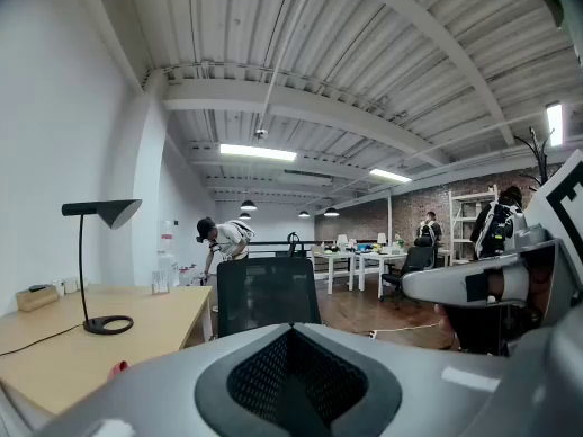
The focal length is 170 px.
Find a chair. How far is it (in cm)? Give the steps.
Pixel: (263, 292)
Edges: (217, 299), (314, 286)
Size in the image = sqrt((314 - 217)^2 + (299 - 286)^2) = 98 px
True size: about 47.7 cm
Depth = focal length * true size / size in the image = 170 * 47.7 / 98 = 82.7 cm
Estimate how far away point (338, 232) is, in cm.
549.3
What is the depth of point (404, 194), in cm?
440.1
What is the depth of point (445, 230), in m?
3.28
